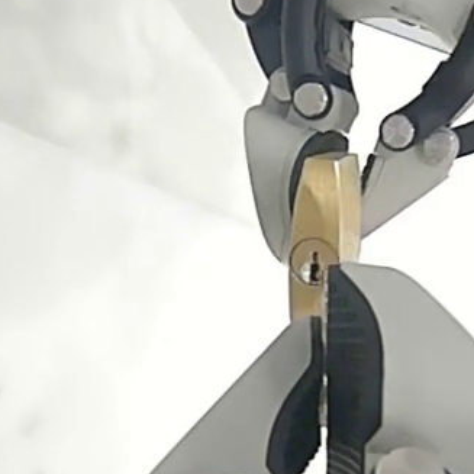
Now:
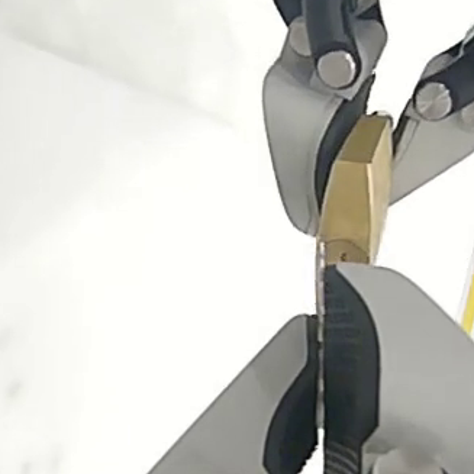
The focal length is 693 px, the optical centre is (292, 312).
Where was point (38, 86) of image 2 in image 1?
[76, 190]
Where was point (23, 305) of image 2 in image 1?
[52, 394]
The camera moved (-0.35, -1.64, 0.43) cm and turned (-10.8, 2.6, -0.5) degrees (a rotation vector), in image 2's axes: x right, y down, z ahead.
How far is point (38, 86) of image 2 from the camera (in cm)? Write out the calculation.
Match in image 1: (76, 190)
Lens distortion: too large to triangulate
Depth ≈ 25.2 cm
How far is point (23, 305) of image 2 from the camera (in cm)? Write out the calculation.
Match in image 1: (52, 394)
Lens distortion: small
Without the rotation = (52, 394) rotated by (10.8, -2.6, 0.5) degrees = (17, 261)
Shift in y = 261 − 305 = -44 px
Pixels from centre = 261 − 312 = -51 px
Depth = (focal length × move down − pixels from centre × move ahead) ÷ shift = (693 × (-1.64) − (-51) × 0.43) ÷ (-44) = (-1136.52 − (-21.93)) ÷ (-44) = -1114.59 ÷ (-44) = 25.3 cm
